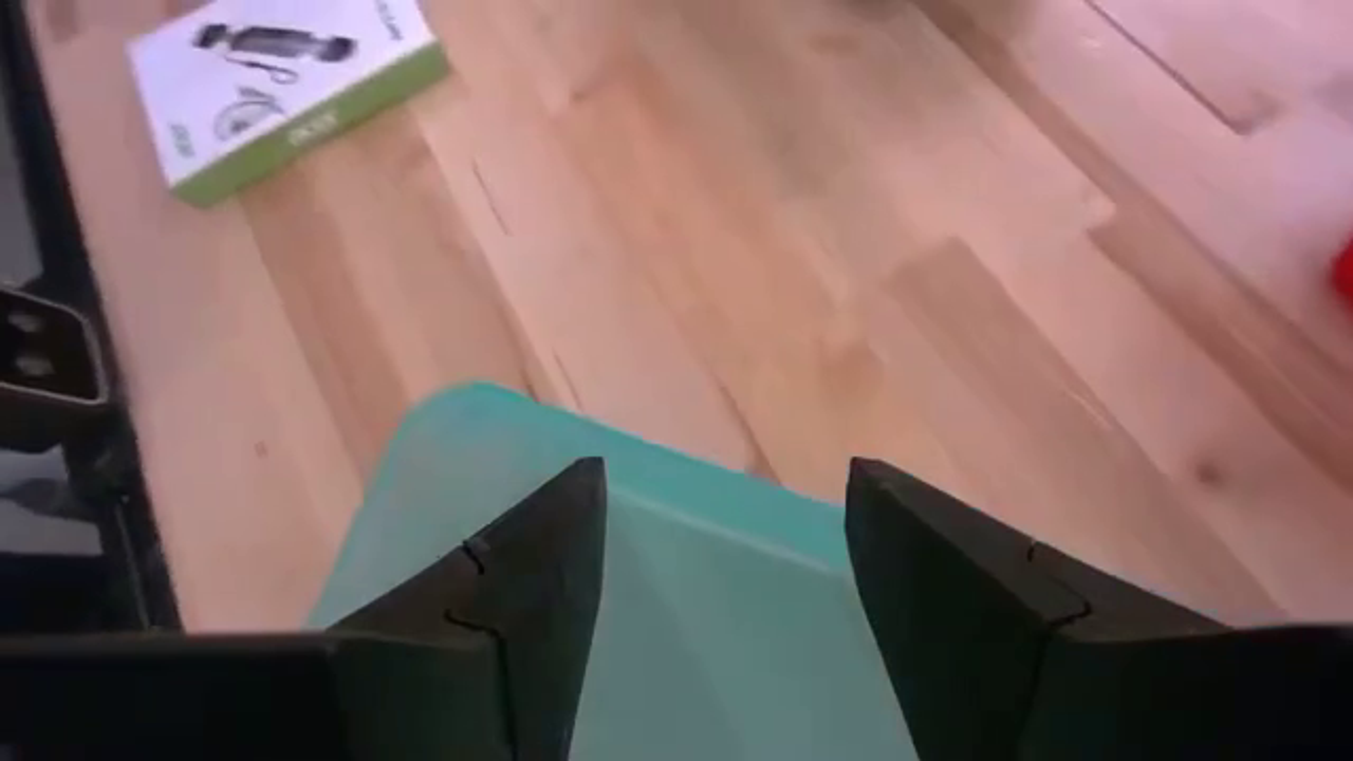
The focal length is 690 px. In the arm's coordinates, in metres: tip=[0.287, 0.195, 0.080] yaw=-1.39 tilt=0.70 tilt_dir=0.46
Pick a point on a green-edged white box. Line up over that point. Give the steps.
Green-edged white box: at (265, 72)
Spot straight below the gripper: (785, 536)
Gap right in the image ~ -0.188 m
Gap up in the image ~ 0.176 m
Image right, in the arm's axes = (cos(yaw), sin(yaw)) = (cos(-1.39), sin(-1.39)) = (0.180, -0.984)
Image up, in the arm's axes = (-sin(yaw), cos(yaw)) = (0.984, 0.180)
Move = gap right * image right + gap up * image up = -0.188 * (0.180, -0.984) + 0.176 * (0.984, 0.180) = (0.139, 0.217) m
Goal = tip + move = (0.287, 0.195) + (0.139, 0.217) = (0.426, 0.412) m
Distance to move = sqrt(0.139**2 + 0.217**2) = 0.258 m
Lined up to begin with (within 0.02 m)? 0.258 >= 0.02, so no
